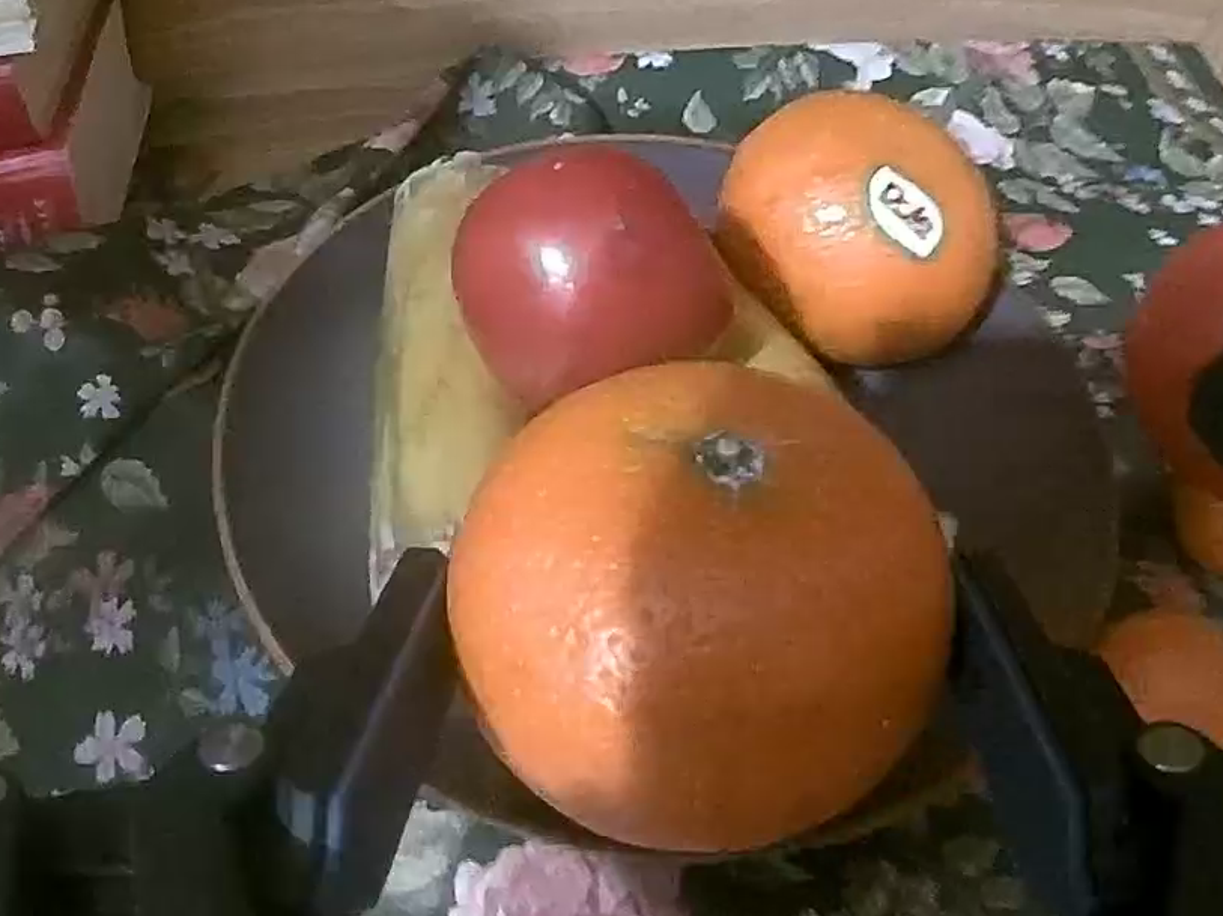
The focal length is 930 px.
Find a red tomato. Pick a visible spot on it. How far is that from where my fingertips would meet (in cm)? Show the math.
Where the fingertips would meet: at (702, 566), depth ≈ 13.1 cm
Red tomato: at (582, 262), depth ≈ 14.2 cm
Ahead = object depth − fingertip depth = 14.2 − 13.1 = 1.1 cm
Right of the fingertips ≈ -1.9 cm
Down from the fingertips ≈ -4.5 cm
Total distance = √(ahead² + right² + down²) = √(1.1² + (-1.9)² + (-4.5)²) = 5.0 cm
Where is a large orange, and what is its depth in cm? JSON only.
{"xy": [700, 594], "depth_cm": 8.8}
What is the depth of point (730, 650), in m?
0.086
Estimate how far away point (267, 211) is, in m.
0.249
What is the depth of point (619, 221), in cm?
14.5
